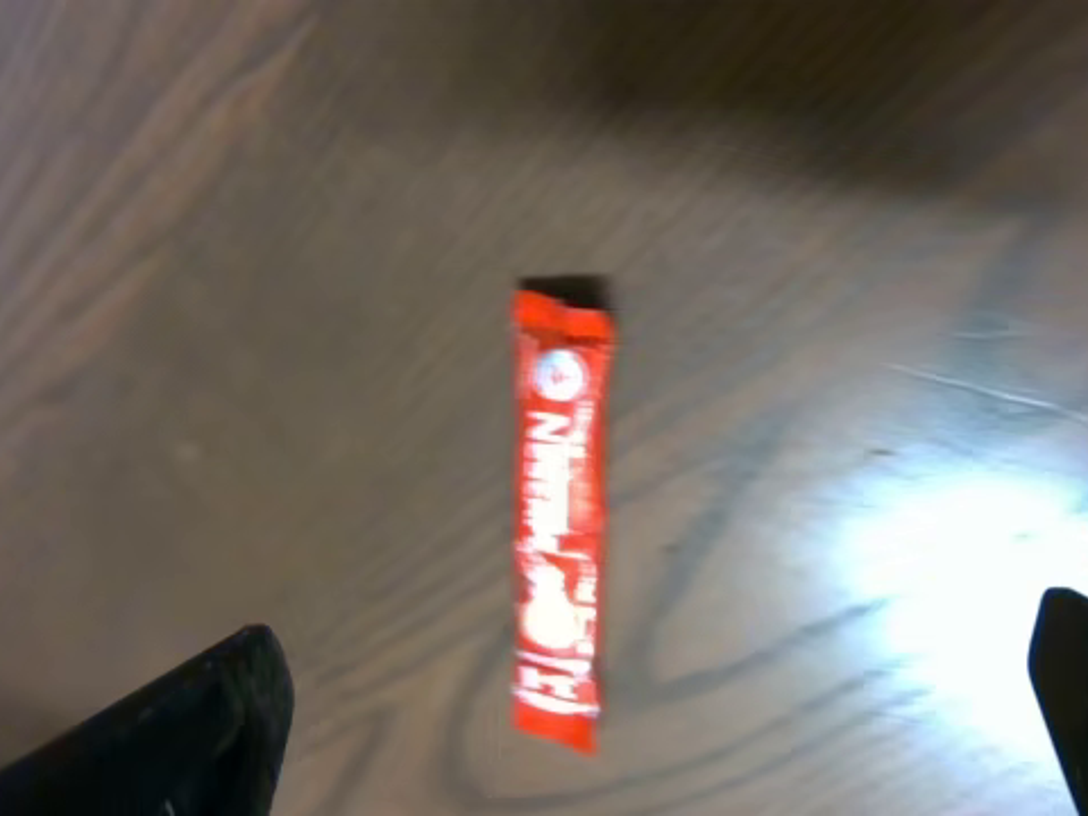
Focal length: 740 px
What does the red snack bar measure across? 0.027 m.
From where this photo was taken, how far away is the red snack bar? 0.211 m.
